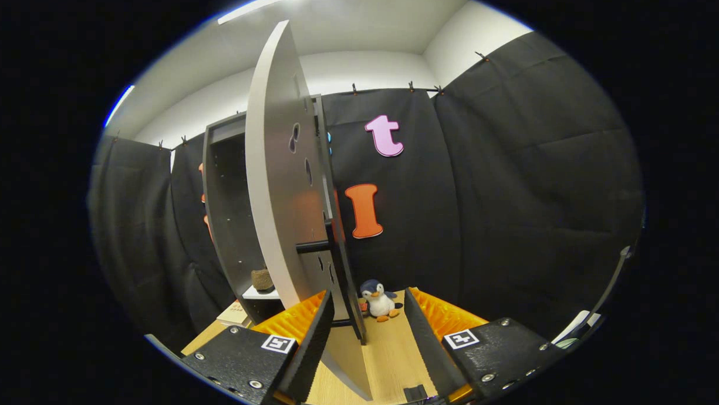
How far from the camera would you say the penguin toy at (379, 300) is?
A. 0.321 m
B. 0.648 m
B
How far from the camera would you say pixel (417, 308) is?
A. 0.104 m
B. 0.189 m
A
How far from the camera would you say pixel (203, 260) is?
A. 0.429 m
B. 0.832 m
B
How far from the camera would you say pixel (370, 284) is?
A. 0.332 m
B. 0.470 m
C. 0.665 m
C
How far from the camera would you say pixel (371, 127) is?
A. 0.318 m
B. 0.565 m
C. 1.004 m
C
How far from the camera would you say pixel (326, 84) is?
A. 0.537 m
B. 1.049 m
B
